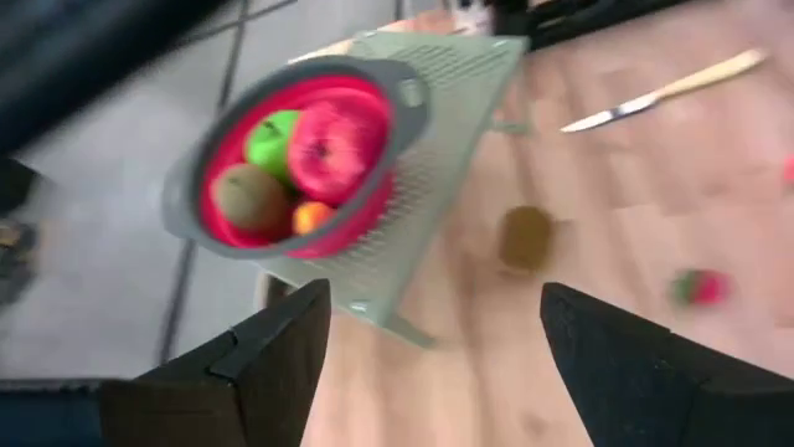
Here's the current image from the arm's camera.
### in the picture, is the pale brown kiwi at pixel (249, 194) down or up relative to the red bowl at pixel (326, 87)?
down

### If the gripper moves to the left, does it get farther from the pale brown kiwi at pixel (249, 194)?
No.

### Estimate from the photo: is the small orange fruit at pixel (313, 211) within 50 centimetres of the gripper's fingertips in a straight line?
Yes.

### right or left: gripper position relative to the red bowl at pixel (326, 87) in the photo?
right

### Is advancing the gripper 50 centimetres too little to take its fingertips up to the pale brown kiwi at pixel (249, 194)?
No.

